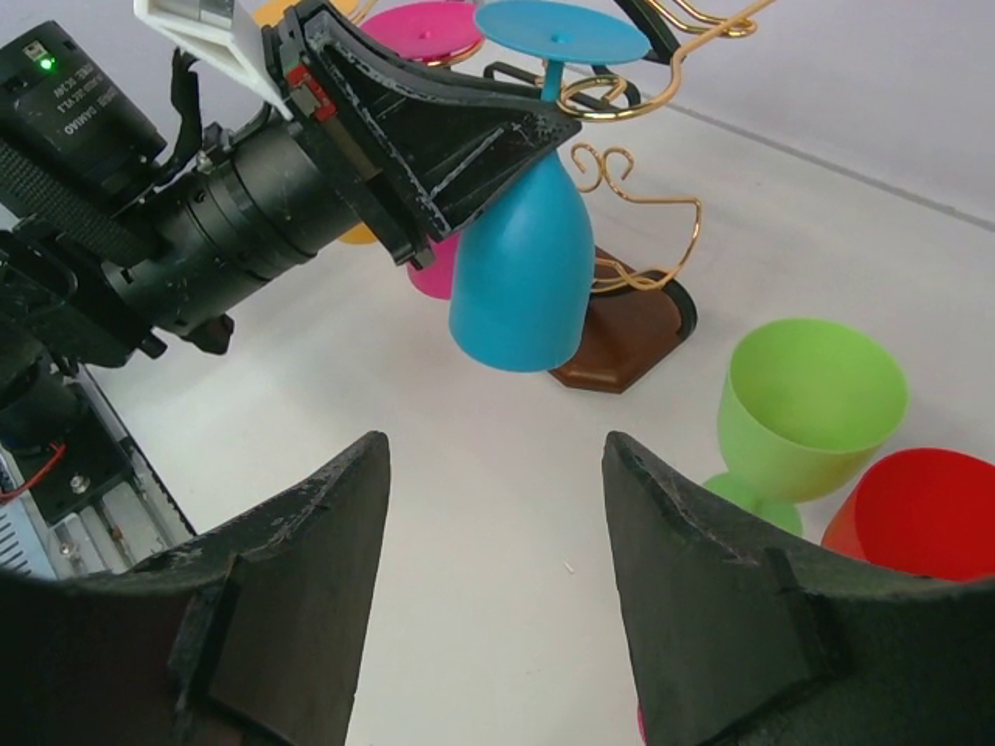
**Question:** Which way does the green cup at <813, 395> travel if it's shoved inward, toward the photo's middle, left or right?
**Answer:** left

**Question:** To make more packing room between the gripper and the green cup at <813, 395>, which direction should the green cup at <813, 395> be pushed, as seen from the camera, right or left?
**Answer:** right

**Question:** From the wrist camera's view, on which side of the gripper, right or left, could another object sit without sharing the red cup at <918, 516>'s side?
**Answer:** left

